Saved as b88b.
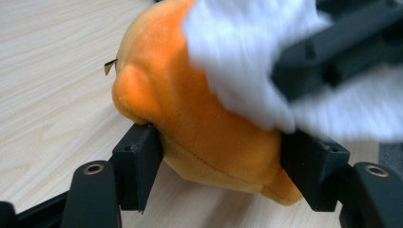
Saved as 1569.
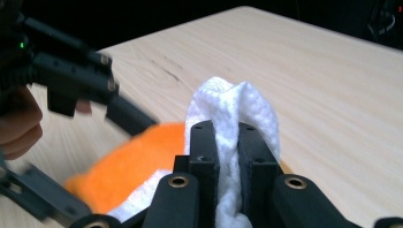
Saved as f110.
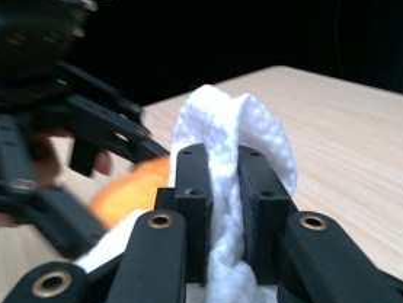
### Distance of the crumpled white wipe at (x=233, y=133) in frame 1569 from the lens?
From the lens, the crumpled white wipe at (x=233, y=133) in frame 1569 is about 94 mm away.

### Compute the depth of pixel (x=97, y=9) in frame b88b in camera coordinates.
From the lens, pixel (x=97, y=9) in frame b88b is about 308 mm away.

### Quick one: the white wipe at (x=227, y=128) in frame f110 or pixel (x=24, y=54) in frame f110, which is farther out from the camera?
As for pixel (x=24, y=54) in frame f110 and the white wipe at (x=227, y=128) in frame f110, the farther away is pixel (x=24, y=54) in frame f110.

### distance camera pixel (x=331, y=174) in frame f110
The distance between the lens and pixel (x=331, y=174) in frame f110 is 348 mm.

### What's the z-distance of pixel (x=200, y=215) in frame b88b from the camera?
Measured from the camera, pixel (x=200, y=215) in frame b88b is 143 mm away.

